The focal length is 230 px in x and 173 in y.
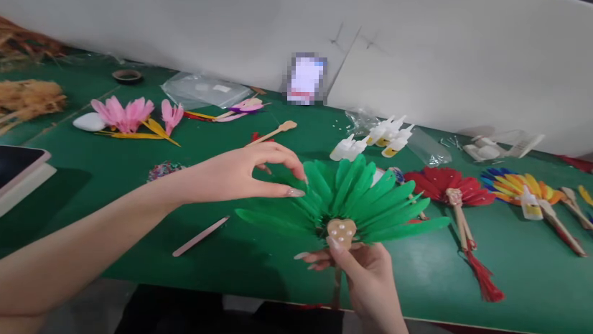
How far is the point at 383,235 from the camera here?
0.243 m

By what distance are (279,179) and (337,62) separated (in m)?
0.451

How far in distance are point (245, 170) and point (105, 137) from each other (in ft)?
1.336

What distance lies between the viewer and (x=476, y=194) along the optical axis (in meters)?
0.482

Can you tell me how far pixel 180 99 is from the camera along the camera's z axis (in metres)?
0.545

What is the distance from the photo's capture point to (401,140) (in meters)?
0.508

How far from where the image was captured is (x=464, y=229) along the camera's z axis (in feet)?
1.461

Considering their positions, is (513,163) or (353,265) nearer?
(353,265)

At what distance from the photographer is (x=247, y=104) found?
579 millimetres

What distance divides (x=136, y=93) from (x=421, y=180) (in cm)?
71.7

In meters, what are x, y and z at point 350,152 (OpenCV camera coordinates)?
(0.116, -0.042, 0.476)

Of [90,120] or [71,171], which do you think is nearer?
[71,171]

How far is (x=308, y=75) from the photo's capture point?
551 mm

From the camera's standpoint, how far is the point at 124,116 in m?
0.464

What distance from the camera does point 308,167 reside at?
238 millimetres

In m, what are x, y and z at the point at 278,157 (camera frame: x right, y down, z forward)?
(-0.017, -0.013, 0.220)

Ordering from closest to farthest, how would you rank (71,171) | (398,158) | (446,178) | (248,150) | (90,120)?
(248,150) < (71,171) < (90,120) < (446,178) < (398,158)

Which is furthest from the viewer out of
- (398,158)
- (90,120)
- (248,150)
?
(398,158)

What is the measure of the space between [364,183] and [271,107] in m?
0.457

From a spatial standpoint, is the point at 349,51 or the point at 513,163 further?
the point at 513,163

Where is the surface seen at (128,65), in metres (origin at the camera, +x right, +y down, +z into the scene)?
(-0.434, -0.351, 0.590)

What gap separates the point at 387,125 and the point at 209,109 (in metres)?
0.426

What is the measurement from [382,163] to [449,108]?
29.3 centimetres
